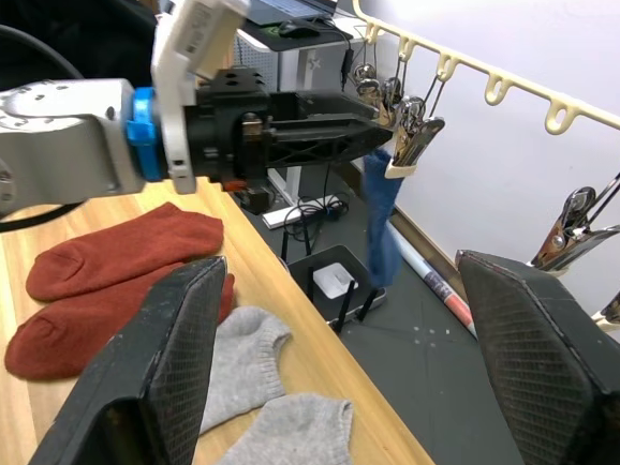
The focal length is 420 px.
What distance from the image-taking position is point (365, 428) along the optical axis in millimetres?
312

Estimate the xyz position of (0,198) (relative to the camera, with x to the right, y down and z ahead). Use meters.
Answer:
(-0.155, -0.017, 0.205)

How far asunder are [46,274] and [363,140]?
327 mm

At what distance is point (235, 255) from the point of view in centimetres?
43.4

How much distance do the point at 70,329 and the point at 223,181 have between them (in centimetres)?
20.9

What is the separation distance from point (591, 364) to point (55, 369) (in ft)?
1.195

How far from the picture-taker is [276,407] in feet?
1.014

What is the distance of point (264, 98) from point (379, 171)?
0.098 m

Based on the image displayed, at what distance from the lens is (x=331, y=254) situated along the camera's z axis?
1152 millimetres

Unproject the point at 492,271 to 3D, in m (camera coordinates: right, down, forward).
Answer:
(0.039, 0.008, 0.090)

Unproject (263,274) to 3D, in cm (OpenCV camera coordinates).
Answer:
(-4.6, 4.1, 41.5)

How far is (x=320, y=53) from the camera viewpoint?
112.9 centimetres

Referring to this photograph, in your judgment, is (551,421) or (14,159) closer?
(551,421)

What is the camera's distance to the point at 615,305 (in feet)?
0.760

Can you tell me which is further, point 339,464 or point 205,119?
point 339,464

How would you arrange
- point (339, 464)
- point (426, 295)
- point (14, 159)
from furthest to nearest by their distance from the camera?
point (426, 295) → point (339, 464) → point (14, 159)

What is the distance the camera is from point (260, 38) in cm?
99.6

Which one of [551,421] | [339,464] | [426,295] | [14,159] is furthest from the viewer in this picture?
[426,295]

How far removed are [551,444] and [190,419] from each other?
0.206 feet

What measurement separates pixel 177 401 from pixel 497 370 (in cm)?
6.3

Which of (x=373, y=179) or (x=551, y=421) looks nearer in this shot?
(x=551, y=421)

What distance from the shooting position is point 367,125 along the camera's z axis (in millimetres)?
241

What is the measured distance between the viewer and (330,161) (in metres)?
0.243
